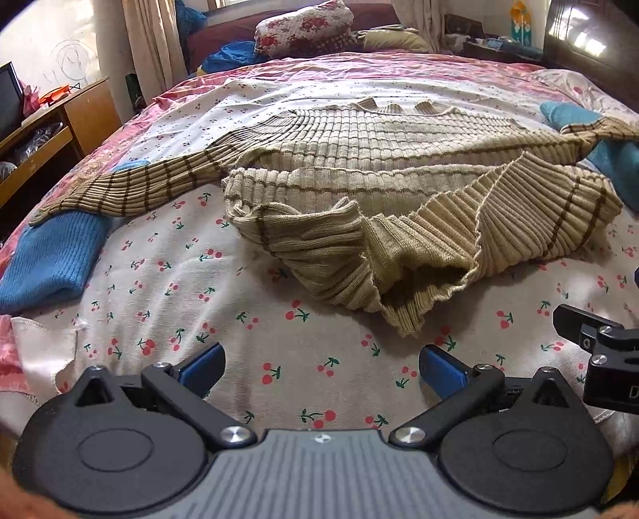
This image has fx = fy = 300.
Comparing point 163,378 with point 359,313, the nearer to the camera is point 163,378.
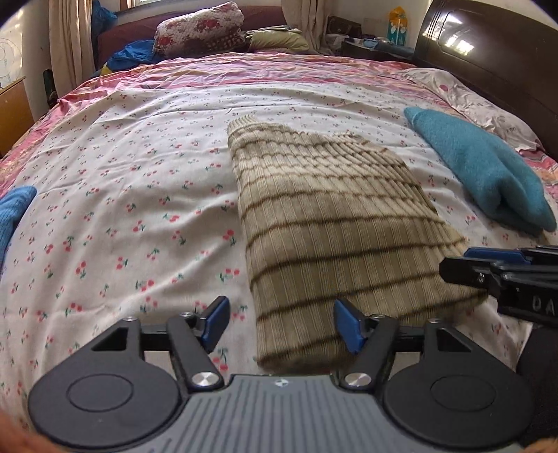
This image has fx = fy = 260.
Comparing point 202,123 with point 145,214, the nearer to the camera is point 145,214.
